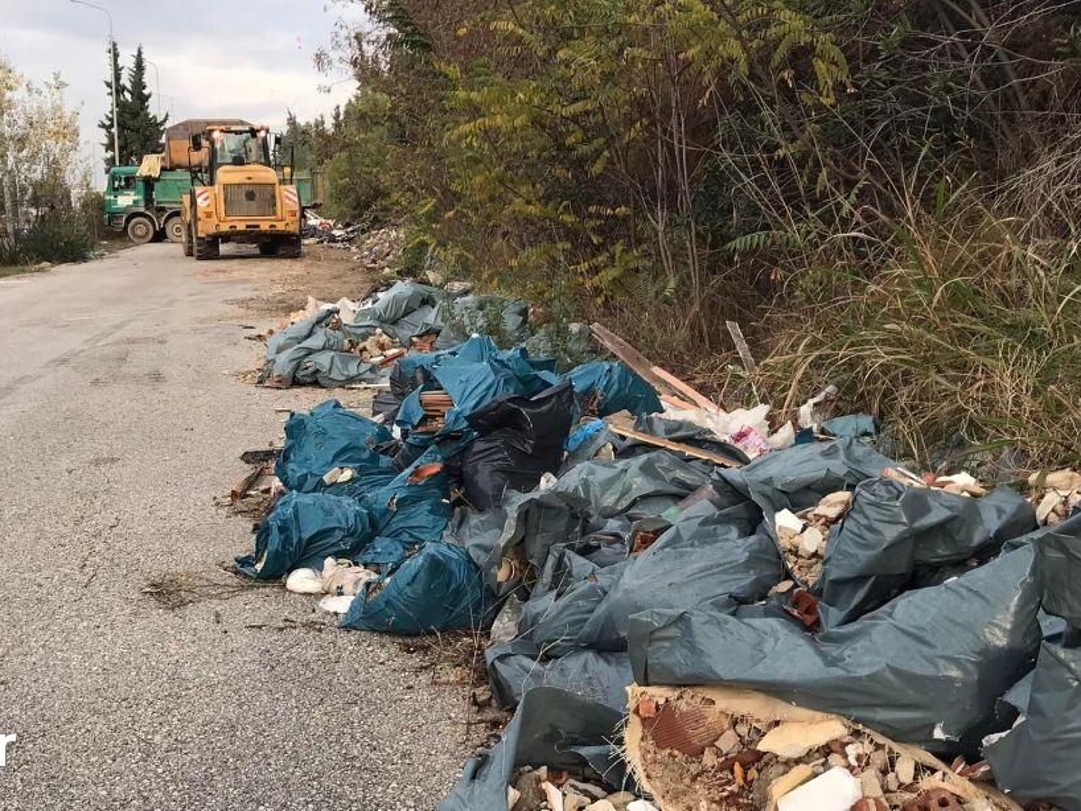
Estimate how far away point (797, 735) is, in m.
2.29
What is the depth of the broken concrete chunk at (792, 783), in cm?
221.7
